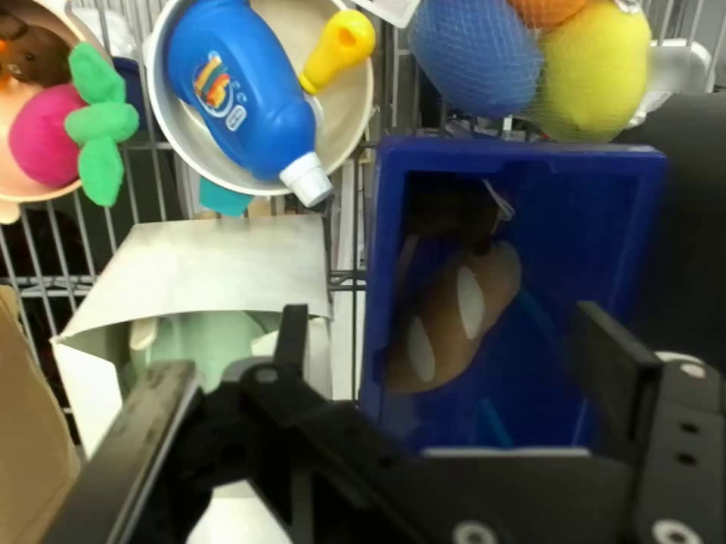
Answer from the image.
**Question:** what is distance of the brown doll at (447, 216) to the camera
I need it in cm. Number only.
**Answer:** 36.9

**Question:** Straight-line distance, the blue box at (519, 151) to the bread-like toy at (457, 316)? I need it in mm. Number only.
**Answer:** 181

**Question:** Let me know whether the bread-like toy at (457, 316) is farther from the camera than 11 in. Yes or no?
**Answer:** Yes

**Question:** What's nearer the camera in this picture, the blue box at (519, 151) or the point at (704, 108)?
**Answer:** blue box at (519, 151)

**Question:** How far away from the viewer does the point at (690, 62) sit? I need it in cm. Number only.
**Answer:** 82.8

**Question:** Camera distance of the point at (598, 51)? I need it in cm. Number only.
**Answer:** 31.7

